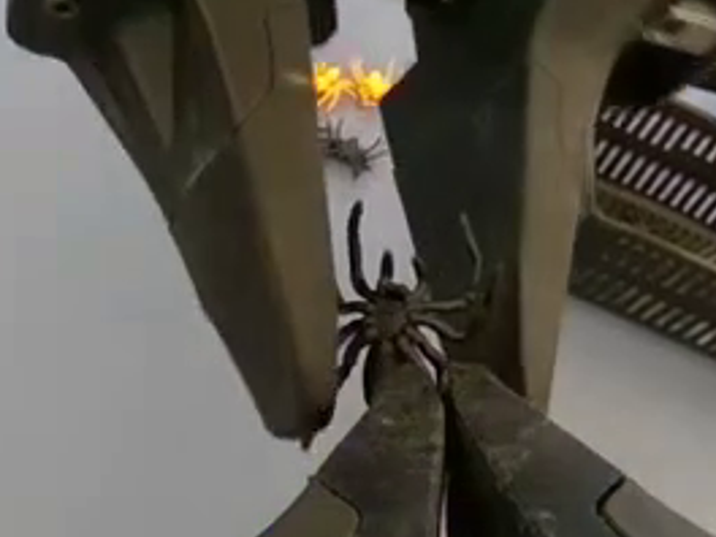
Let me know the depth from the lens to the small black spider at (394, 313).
113 mm

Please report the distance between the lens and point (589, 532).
65 mm

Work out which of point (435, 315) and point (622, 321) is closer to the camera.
point (435, 315)

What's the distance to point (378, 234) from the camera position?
356 mm

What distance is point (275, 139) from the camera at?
109 mm

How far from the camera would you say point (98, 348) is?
273 mm

